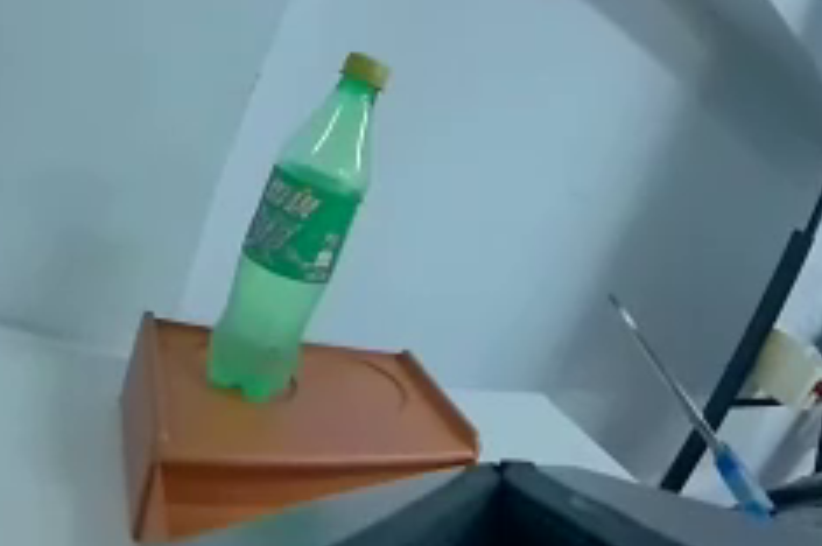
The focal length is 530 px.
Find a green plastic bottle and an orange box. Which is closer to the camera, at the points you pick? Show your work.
Green plastic bottle: at (320, 180), depth ≈ 30.7 cm
Orange box: at (211, 460), depth ≈ 26.3 cm
Comparison: 26.3 < 30.7
Closer to the camera: orange box
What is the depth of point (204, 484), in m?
0.270
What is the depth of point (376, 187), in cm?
69.9
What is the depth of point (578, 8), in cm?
77.0
